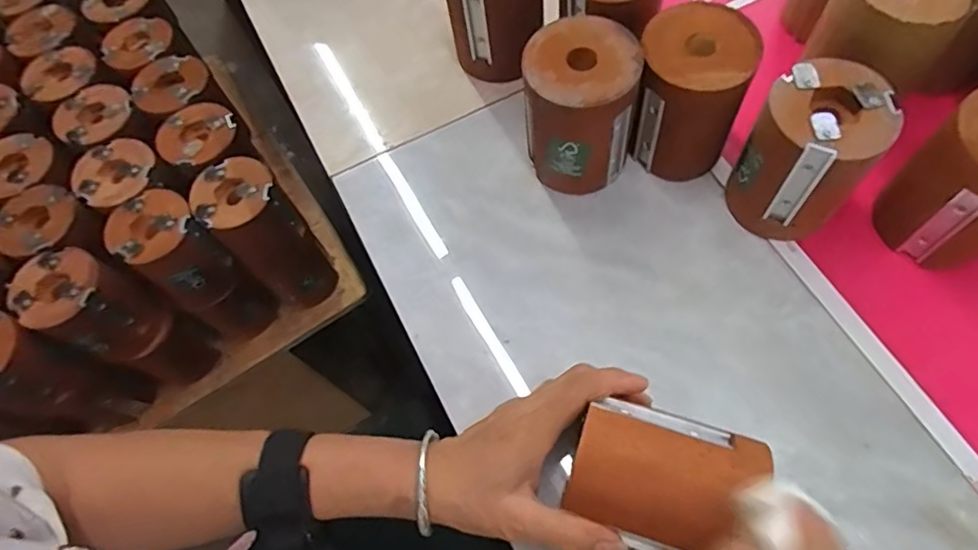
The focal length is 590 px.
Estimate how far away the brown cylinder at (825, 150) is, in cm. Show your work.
Edge pixels: (871, 69), (737, 223)
Physical size ≈ 14.1 cm
Size in pixels = √((871 − 737)² + (223 − 69)²) = 204 px
Depth = focal length × physical size / size in pixels = 590 × 14.1 / 204 = 40.8 cm
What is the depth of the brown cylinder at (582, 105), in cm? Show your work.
Edge pixels: (582, 14), (582, 196)
Physical size ≈ 13.4 cm
Size in pixels = 196 − 14 = 182 px
Depth = focal length × physical size / size in pixels = 590 × 13.4 / 182 = 43.4 cm
